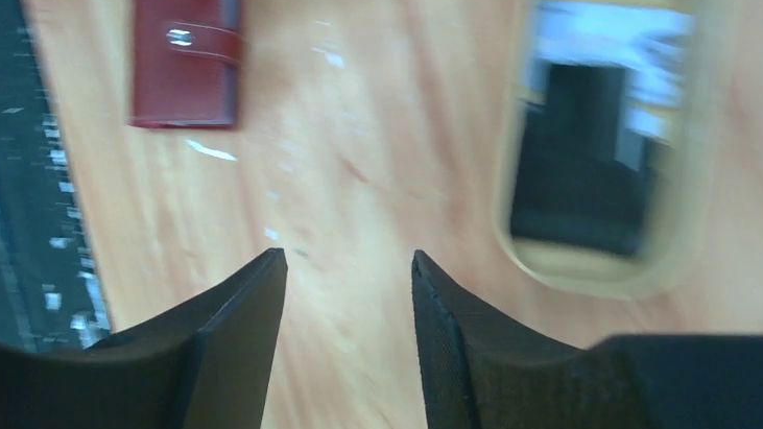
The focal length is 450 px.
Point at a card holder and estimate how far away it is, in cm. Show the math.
Location: (189, 45)
Edges: (132, 41), (244, 44)
Span in pixels = sqrt((244 - 132)^2 + (44 - 41)^2) = 112 px
Physical span: about 7.2 cm
Depth = focal length * physical span / span in pixels = 450 * 7.2 / 112 = 28.9 cm
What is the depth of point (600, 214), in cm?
26.7
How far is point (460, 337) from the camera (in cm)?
7.7
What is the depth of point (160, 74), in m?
0.29
